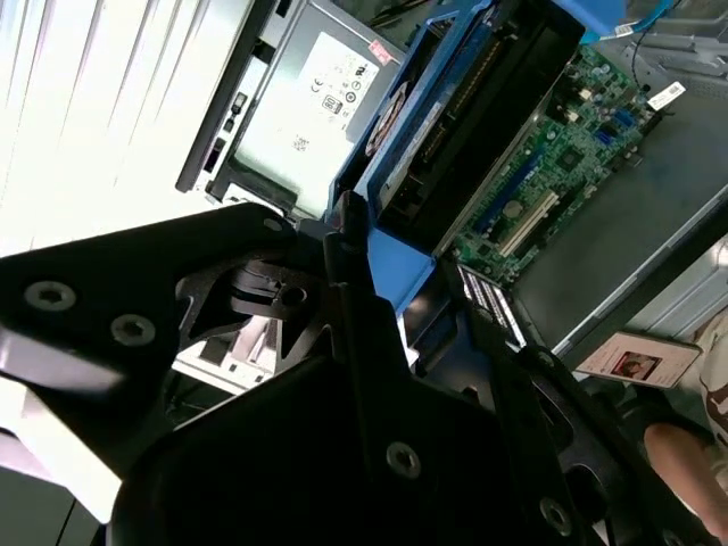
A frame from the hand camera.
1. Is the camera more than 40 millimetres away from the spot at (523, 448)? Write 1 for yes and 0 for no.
1
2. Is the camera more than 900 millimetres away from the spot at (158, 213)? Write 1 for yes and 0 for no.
0
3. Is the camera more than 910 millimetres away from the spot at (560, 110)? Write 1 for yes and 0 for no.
0
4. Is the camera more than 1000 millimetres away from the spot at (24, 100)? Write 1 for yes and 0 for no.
0
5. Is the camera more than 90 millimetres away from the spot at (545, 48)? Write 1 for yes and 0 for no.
1
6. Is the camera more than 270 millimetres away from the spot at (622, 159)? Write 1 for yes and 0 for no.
1
